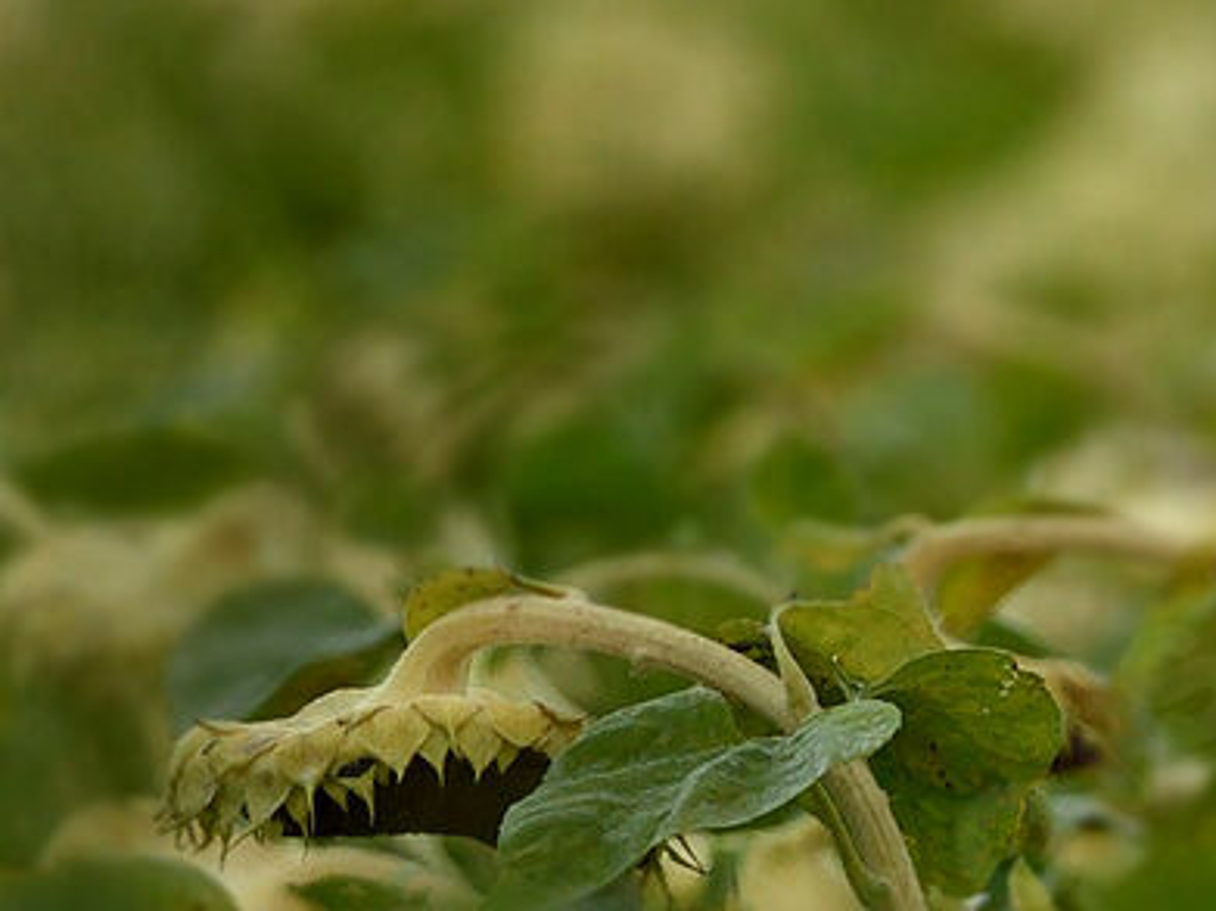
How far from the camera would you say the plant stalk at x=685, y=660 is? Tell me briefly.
Looks like 2.34 m.

